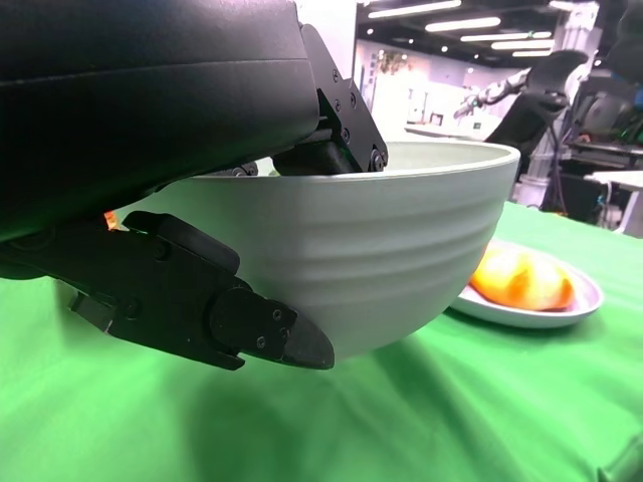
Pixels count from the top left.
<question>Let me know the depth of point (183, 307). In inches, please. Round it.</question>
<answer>4 in</answer>
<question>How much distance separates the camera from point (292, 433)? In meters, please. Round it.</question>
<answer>0.23 m</answer>
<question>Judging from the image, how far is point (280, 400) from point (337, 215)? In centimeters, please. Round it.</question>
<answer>17 cm</answer>
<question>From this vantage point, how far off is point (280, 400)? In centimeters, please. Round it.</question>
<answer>26 cm</answer>
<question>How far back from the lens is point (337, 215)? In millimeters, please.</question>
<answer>131 mm</answer>
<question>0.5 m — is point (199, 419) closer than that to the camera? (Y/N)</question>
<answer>Y</answer>
